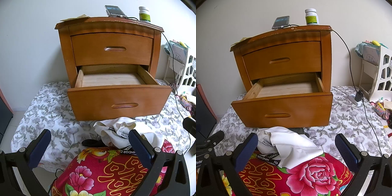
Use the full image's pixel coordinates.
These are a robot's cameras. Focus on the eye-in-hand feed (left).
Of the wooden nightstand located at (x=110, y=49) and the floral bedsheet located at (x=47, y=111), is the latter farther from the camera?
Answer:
Yep
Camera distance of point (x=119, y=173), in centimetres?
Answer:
Depth: 15.9 cm.
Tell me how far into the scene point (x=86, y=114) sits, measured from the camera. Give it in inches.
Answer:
It's about 13.2 in away.
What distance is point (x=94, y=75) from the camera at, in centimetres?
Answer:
The depth is 53.2 cm.
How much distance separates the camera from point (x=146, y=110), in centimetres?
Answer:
About 33.5 cm.
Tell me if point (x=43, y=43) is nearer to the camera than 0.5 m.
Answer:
Nope
